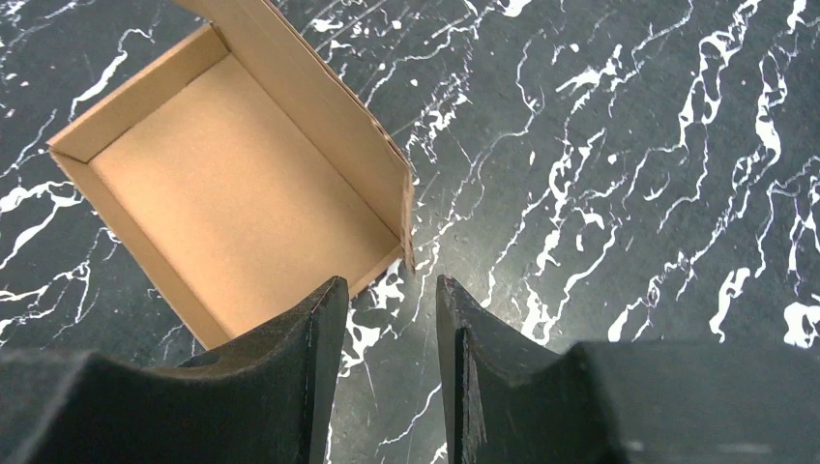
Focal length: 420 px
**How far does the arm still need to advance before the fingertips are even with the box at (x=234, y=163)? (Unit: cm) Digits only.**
14.9

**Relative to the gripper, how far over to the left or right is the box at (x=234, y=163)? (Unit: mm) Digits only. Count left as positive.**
115

